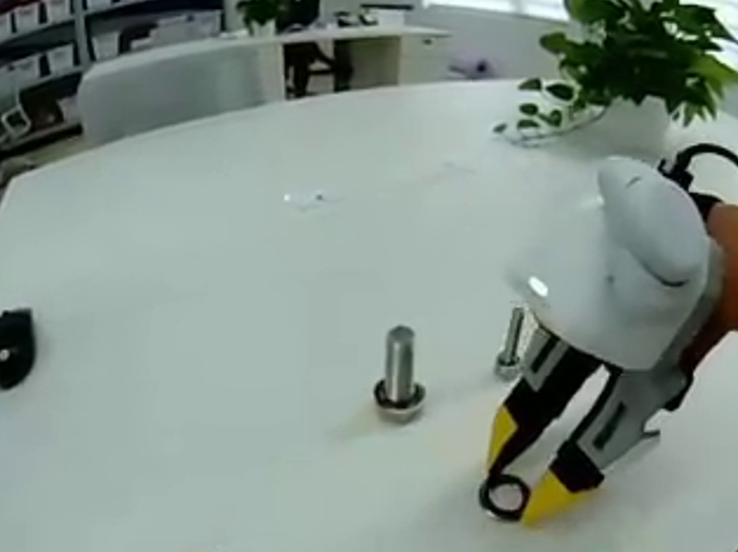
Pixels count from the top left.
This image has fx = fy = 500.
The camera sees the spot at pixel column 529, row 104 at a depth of 34.7 in.
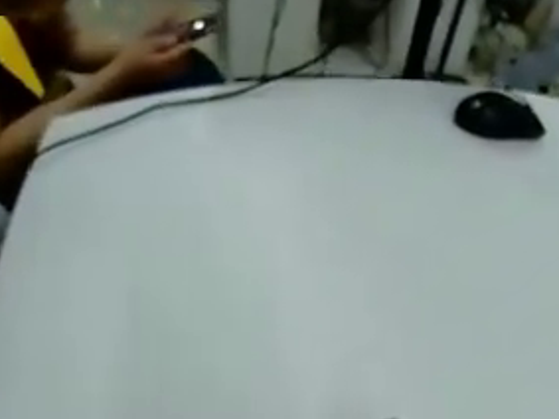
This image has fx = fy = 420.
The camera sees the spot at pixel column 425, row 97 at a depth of 17.5 in.
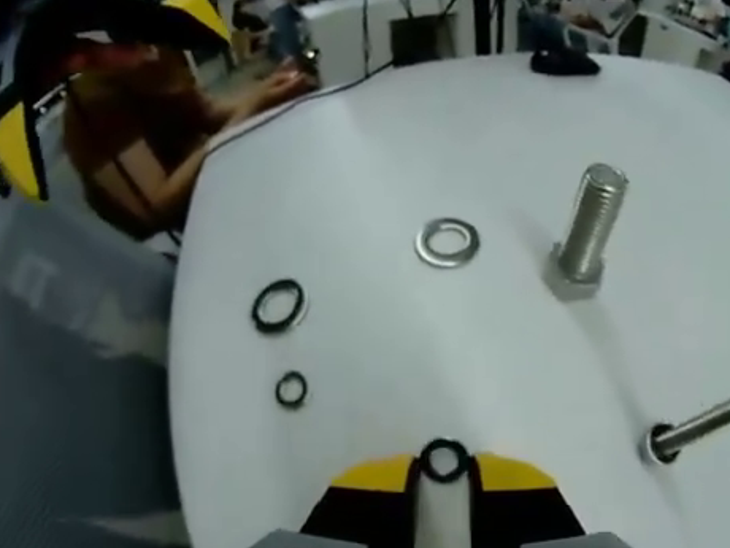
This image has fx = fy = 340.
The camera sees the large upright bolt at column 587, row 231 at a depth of 4.6 in.
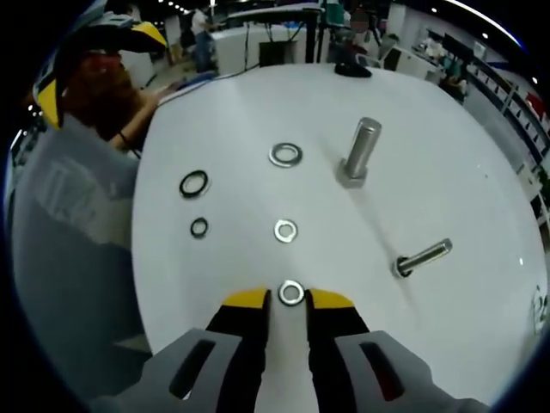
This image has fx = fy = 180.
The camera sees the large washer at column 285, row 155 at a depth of 7.5 in.
